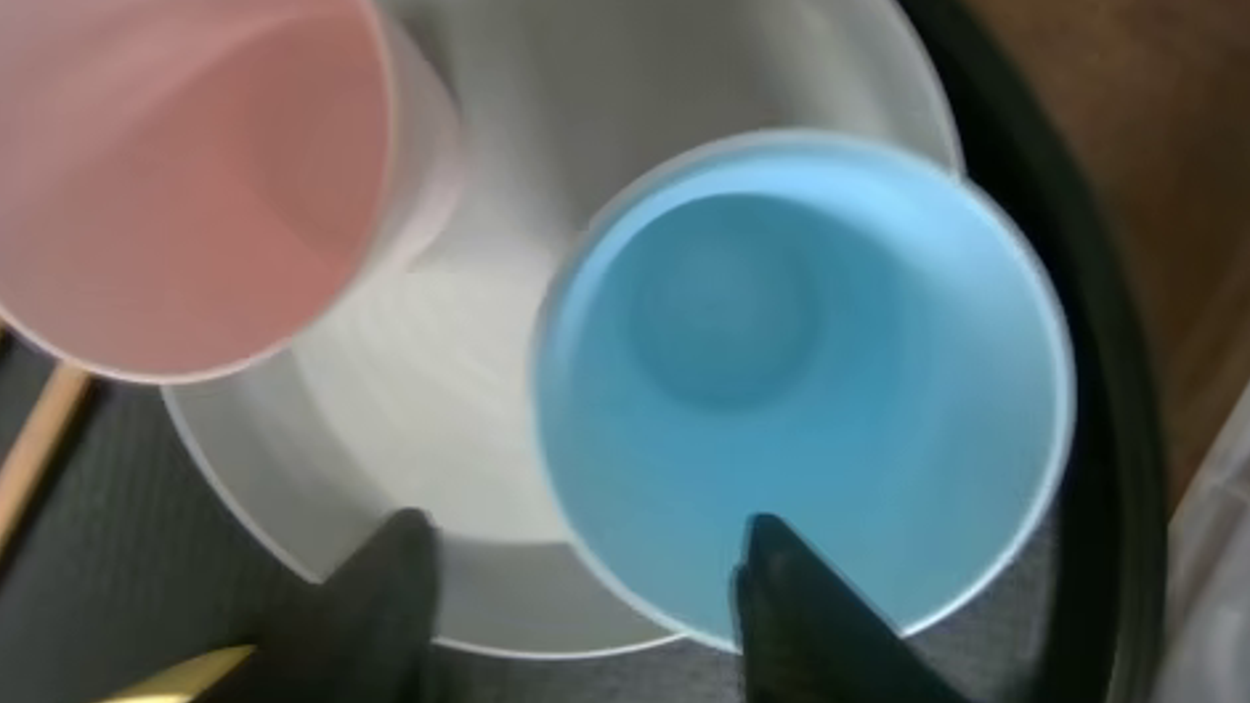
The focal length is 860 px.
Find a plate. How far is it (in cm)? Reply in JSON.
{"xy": [646, 14], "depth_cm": 20.6}
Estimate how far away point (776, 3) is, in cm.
19.9
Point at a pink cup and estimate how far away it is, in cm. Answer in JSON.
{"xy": [192, 126], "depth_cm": 17.7}
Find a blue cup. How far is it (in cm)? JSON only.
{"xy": [805, 370], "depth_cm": 20.0}
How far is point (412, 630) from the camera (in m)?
0.083
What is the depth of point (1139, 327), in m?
0.188
